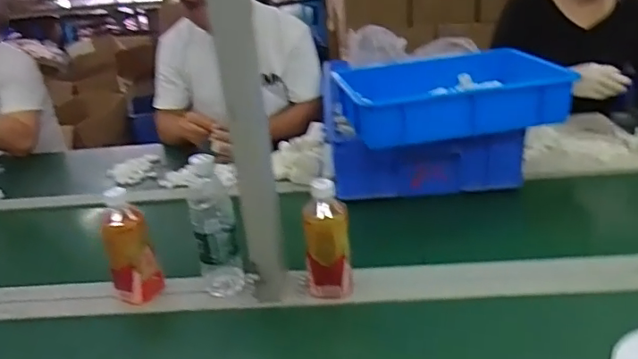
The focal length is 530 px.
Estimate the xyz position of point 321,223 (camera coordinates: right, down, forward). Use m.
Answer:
(0.003, 0.064, 0.775)

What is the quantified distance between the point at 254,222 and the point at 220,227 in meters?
0.098

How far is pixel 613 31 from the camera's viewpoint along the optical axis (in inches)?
54.69

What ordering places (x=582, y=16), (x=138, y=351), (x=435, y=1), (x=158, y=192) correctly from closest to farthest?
(x=138, y=351) → (x=158, y=192) → (x=582, y=16) → (x=435, y=1)

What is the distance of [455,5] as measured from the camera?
2.396 meters

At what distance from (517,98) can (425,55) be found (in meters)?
0.497

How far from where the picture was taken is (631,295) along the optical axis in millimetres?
728

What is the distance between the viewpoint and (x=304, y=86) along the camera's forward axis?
4.846ft

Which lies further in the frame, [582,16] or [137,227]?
[582,16]

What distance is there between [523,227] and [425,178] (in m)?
0.382

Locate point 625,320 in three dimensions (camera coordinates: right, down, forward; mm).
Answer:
(424, 194, 737)

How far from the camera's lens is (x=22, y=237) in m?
1.604

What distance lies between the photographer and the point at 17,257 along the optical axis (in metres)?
1.619

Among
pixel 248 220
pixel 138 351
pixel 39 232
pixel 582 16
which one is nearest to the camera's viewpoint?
pixel 248 220

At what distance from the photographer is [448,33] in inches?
95.77

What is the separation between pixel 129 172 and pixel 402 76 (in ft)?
2.253

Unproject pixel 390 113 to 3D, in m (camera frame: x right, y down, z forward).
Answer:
(0.124, -0.114, 0.928)

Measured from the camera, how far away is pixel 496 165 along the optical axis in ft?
3.413

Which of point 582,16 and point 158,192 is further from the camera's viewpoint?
point 582,16

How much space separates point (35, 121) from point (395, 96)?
1079mm

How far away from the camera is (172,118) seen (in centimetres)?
129.5

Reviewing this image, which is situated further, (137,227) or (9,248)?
(9,248)

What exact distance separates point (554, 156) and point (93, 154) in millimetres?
1507
